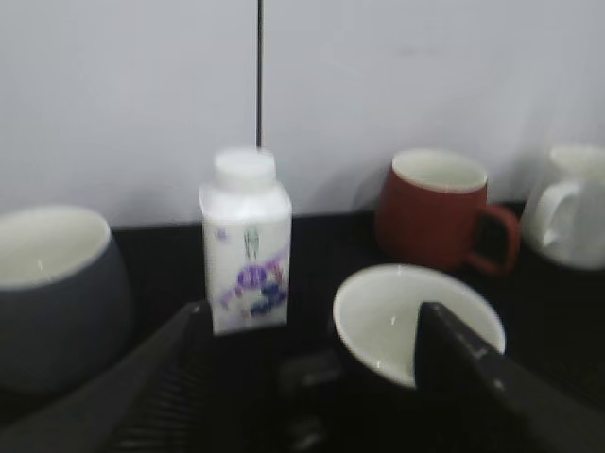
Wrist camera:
### How far back from the lens is the cup at column 388, row 322?
~9.9 in.

### How far back from the lens is pixel column 596, row 249?
~15.8 in.

### How far back from the lens is pixel column 506, row 180?
~19.9 in.

### How far back from the lens is pixel column 362, row 106?
~16.6 in.

